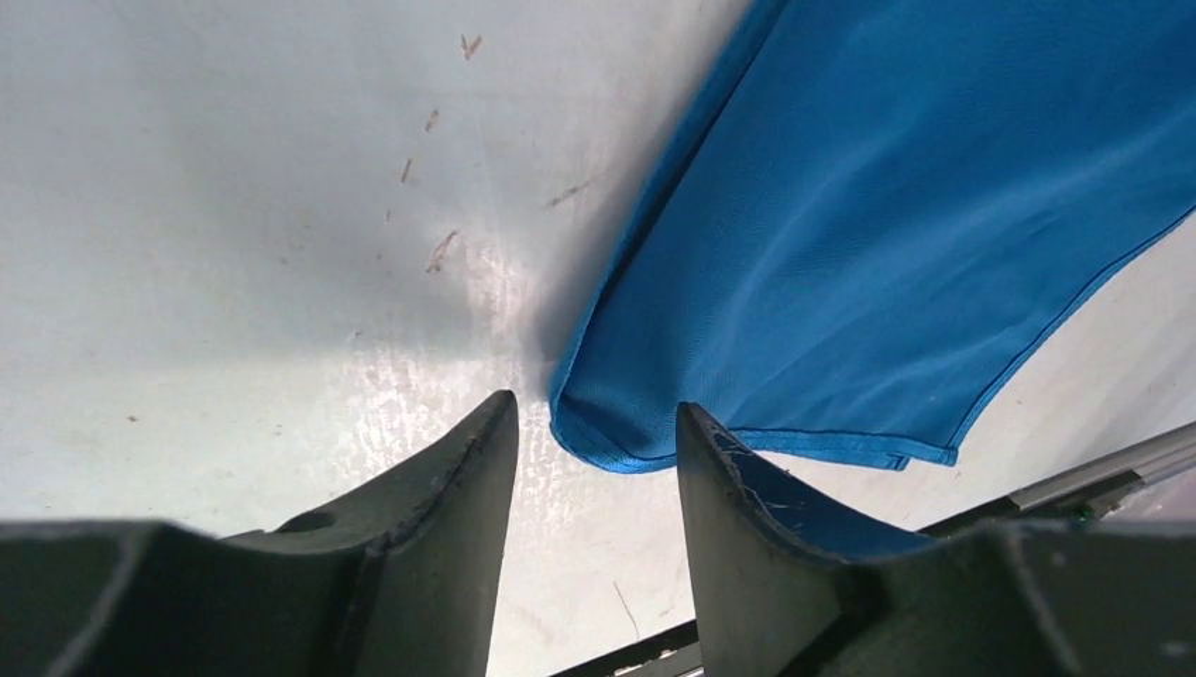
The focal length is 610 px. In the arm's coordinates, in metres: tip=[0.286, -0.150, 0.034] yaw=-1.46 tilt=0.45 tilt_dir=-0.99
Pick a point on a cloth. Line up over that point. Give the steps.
Cloth: at (928, 165)
Where the gripper would land: (562, 359)
Offset right in the image ≈ 0.118 m
Offset up in the image ≈ 0.035 m
Image right, in the arm's axes = (cos(yaw), sin(yaw)) = (cos(-1.46), sin(-1.46)) = (0.111, -0.994)
Image up, in the arm's axes = (-sin(yaw), cos(yaw)) = (0.994, 0.111)
Move = offset right * image right + offset up * image up = 0.118 * (0.111, -0.994) + 0.035 * (0.994, 0.111) = (0.048, -0.113) m
Goal = tip + move = (0.286, -0.150) + (0.048, -0.113) = (0.334, -0.263) m
Length of the move = sqrt(0.048^2 + (-0.113)^2) = 0.123 m
Lined up before moving (within 0.02 m)? 0.123 >= 0.02, so no
